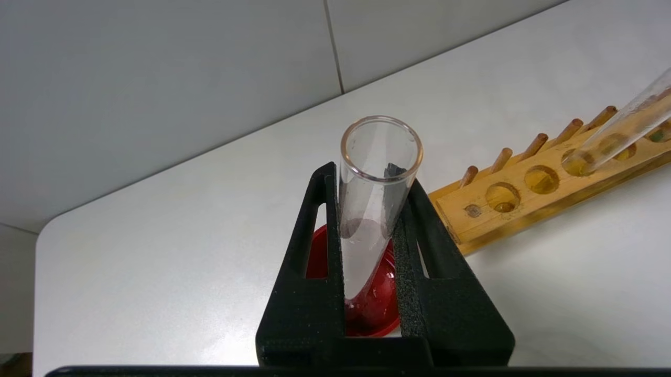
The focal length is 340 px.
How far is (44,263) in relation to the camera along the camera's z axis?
0.38 metres

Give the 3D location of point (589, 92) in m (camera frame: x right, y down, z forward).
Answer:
(0.270, -0.098, 0.351)

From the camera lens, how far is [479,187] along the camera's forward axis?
23.7 cm

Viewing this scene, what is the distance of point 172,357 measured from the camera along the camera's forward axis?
12.33 inches

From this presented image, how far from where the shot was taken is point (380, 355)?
0.200 feet

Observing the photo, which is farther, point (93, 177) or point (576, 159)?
point (93, 177)

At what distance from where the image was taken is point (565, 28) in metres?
0.39

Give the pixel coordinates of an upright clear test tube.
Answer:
[375, 204]

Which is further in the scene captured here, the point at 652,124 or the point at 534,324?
the point at 534,324

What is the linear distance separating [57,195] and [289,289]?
415 mm

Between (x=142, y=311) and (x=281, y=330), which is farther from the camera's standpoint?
(x=142, y=311)

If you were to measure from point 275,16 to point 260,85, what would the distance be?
0.249 ft

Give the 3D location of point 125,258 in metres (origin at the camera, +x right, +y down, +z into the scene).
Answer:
(-0.222, 0.079, 0.361)

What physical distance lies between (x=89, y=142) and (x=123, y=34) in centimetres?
12.8

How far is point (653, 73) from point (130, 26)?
496mm

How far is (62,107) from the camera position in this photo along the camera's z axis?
0.937 feet

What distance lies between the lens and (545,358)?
265 mm

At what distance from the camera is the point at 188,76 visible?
1.005 feet
